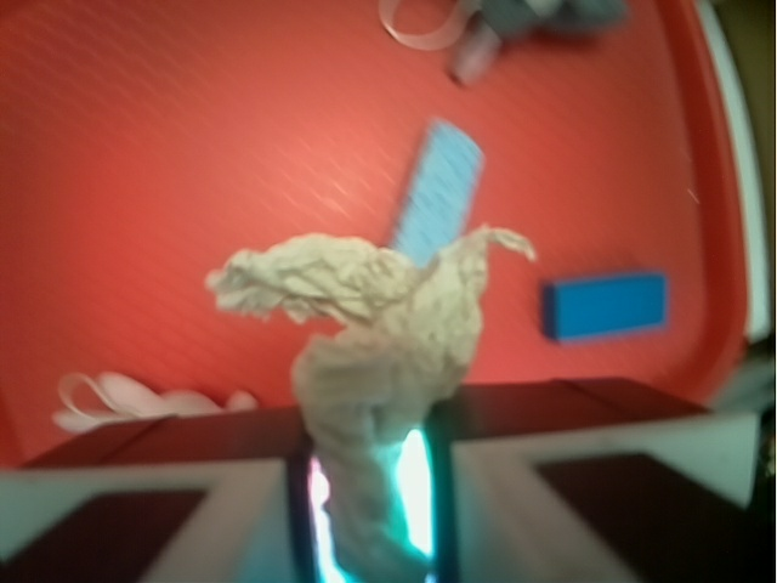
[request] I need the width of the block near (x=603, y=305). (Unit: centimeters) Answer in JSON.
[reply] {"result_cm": 3}
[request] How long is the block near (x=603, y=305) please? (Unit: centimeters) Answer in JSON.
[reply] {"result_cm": 6}
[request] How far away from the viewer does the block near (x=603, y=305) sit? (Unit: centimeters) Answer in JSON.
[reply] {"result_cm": 19}
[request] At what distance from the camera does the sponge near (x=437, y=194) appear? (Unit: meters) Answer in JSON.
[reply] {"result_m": 0.17}
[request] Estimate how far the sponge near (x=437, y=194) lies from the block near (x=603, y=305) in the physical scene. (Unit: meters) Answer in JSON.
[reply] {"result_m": 0.10}
